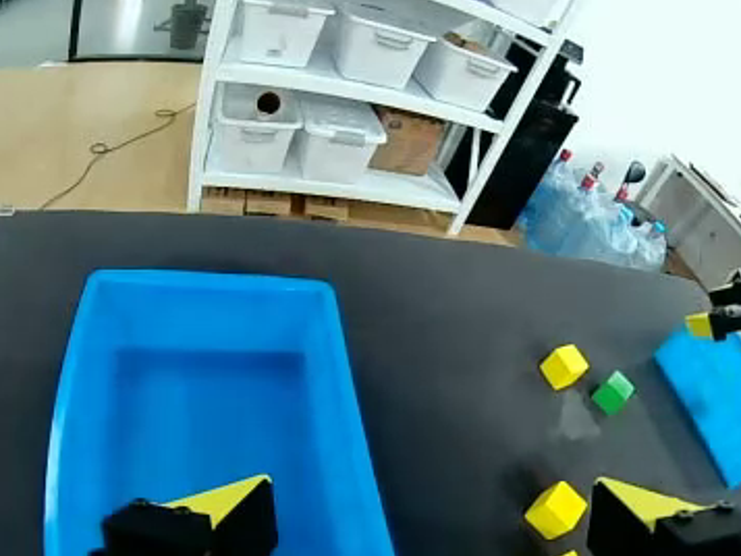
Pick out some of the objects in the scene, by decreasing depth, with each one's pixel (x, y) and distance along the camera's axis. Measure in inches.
1. plastic water bottle: [557, 179], 74.6 in
2. white storage shelf: [432, 191], 70.1 in
3. cardboard box: [412, 146], 66.0 in
4. cardboard box: [221, 202], 56.4 in
5. white plastic bin: [337, 142], 55.7 in
6. white plastic bin: [451, 73], 52.8 in
7. white plastic bin: [245, 140], 50.7 in
8. white storage shelf: [320, 75], 47.2 in
9. white plastic bin: [376, 46], 46.8 in
10. green cube: [615, 391], 16.3 in
11. yellow cube: [565, 364], 16.1 in
12. yellow cube: [559, 507], 11.5 in

